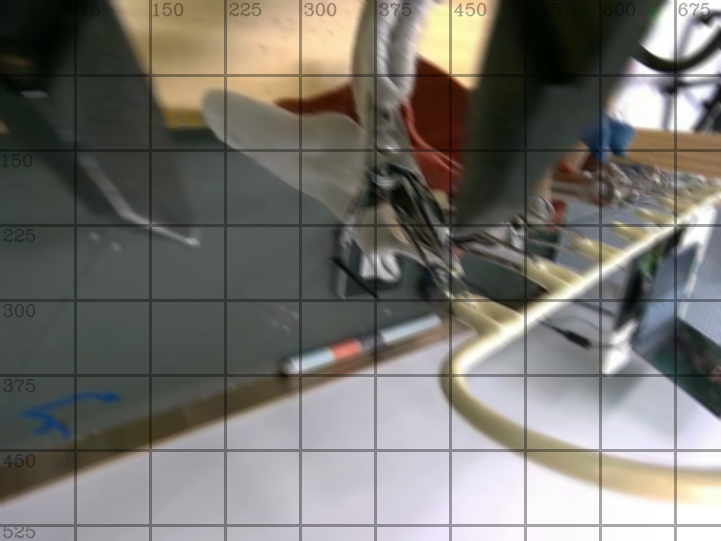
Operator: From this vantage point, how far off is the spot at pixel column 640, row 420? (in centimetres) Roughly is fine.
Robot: 120
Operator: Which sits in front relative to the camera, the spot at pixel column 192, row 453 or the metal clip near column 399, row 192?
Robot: metal clip near column 399, row 192
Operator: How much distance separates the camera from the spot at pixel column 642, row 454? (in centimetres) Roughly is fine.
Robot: 108
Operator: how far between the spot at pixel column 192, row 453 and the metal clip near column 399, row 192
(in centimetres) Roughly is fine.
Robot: 102
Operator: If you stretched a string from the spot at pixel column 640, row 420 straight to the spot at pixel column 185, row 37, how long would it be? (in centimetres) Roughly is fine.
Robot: 139
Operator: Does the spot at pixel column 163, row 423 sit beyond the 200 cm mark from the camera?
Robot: no
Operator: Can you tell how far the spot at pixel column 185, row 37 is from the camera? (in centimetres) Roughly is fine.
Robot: 27
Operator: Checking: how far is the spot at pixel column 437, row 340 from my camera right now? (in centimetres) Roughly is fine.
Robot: 147
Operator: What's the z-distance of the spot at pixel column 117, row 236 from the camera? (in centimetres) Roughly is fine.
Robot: 87
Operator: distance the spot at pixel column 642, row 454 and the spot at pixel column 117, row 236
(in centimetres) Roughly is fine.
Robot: 132
